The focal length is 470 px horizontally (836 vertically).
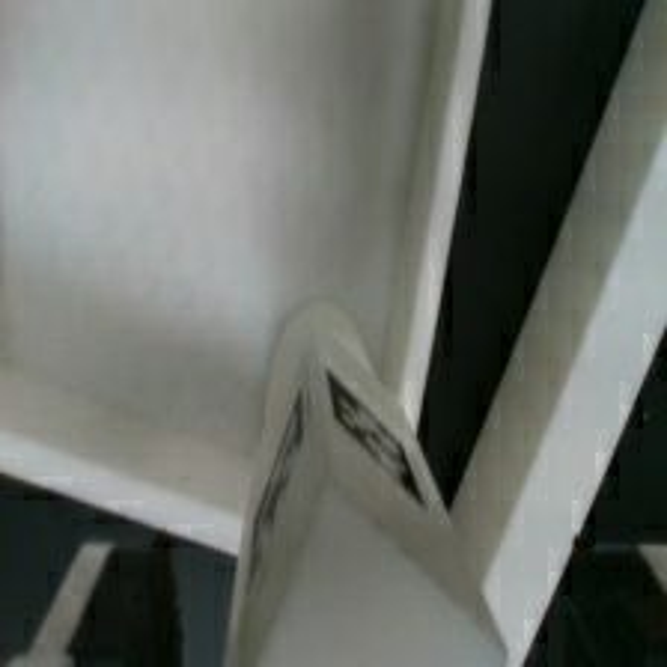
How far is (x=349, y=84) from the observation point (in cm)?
14.4

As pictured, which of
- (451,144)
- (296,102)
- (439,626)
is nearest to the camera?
(439,626)

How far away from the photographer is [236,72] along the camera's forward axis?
140 millimetres

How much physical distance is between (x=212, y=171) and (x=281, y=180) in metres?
0.021

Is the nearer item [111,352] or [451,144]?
[451,144]

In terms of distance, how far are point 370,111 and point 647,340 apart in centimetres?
8.7

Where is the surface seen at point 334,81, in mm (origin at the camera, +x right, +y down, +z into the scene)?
(-1, -42, 143)

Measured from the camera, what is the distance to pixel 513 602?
139mm

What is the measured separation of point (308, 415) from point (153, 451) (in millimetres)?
79

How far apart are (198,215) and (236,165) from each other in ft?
0.049

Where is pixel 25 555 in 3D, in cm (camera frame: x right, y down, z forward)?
(-10.4, 4.2, 15.6)

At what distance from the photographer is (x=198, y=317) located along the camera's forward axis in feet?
0.486

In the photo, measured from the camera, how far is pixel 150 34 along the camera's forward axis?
0.137m

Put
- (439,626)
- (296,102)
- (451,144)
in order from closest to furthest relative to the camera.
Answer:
(439,626) → (451,144) → (296,102)

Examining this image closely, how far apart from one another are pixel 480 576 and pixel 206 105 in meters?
0.113

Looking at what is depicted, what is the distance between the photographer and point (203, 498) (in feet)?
0.431

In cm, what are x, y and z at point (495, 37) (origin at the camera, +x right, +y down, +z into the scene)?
(4.9, -5.1, 14.7)

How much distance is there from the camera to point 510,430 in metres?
0.148

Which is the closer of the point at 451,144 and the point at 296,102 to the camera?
the point at 451,144

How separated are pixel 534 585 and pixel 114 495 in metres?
0.119

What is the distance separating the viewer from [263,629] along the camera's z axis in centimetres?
6.1

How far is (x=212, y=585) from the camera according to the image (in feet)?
0.535

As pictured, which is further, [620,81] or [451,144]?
[620,81]
